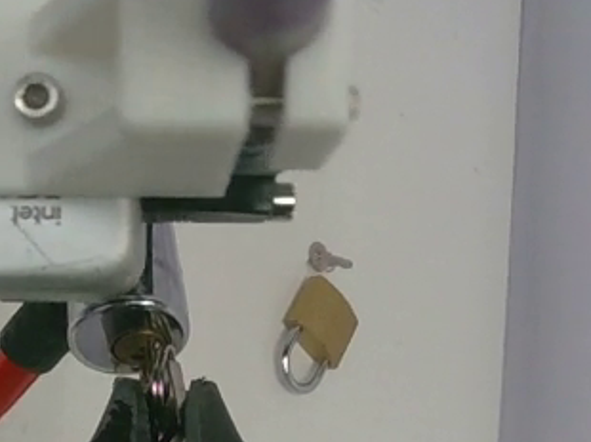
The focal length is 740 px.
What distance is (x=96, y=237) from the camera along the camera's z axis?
83 millimetres

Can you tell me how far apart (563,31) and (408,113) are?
0.270 meters

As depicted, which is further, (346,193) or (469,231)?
(469,231)

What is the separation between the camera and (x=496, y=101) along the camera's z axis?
2.397ft

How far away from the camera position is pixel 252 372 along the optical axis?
0.435 meters

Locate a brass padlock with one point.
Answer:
[321, 326]

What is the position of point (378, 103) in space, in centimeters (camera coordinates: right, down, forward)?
(6.0, -8.6, 58.4)

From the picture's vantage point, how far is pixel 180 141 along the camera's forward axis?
66 millimetres

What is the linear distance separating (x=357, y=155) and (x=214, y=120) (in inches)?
19.50

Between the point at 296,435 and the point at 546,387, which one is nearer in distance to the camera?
the point at 296,435

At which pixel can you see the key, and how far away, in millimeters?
[163, 389], 132 millimeters

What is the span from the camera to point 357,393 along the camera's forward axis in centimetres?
50.7

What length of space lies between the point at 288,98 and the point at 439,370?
54.9cm

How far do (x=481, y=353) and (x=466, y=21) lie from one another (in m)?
0.295

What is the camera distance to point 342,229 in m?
0.525

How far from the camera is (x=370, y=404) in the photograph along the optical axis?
515mm

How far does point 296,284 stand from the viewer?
47.9 centimetres

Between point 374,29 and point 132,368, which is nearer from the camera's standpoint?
point 132,368

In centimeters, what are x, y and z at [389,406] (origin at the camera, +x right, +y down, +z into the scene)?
(6.6, 13.2, 53.0)
